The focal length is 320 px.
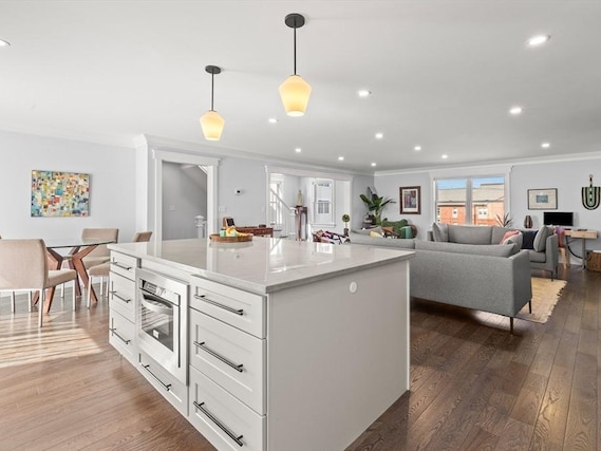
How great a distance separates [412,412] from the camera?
6.09 ft

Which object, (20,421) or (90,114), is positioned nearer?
(20,421)

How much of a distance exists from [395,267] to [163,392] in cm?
158

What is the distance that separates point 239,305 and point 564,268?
23.8 feet

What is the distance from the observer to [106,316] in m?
3.63

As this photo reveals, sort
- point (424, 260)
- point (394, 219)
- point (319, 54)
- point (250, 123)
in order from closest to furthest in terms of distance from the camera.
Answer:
1. point (319, 54)
2. point (424, 260)
3. point (250, 123)
4. point (394, 219)

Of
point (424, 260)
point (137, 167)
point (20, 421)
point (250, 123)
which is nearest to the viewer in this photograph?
point (20, 421)

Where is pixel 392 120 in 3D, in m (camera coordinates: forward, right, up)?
(4.34, 1.26, 1.42)

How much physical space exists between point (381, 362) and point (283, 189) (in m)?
9.19

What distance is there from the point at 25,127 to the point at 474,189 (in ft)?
29.8

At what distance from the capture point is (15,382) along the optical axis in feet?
7.40

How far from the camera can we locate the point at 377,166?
8677 millimetres

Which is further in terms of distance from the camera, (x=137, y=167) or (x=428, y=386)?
(x=137, y=167)

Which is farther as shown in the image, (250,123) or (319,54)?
(250,123)

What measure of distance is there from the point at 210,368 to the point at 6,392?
1.65m

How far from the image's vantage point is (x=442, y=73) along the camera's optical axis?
2821 mm

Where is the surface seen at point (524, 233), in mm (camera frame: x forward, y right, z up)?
(5828, 4150, -154)

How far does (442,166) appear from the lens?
8.40 m

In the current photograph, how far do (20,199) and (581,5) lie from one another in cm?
629

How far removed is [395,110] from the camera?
3.88 metres

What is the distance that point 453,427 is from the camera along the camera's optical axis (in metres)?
1.71

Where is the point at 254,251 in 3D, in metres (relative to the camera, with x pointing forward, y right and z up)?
(2.20, -0.31, -0.18)

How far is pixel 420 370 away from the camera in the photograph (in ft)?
7.69
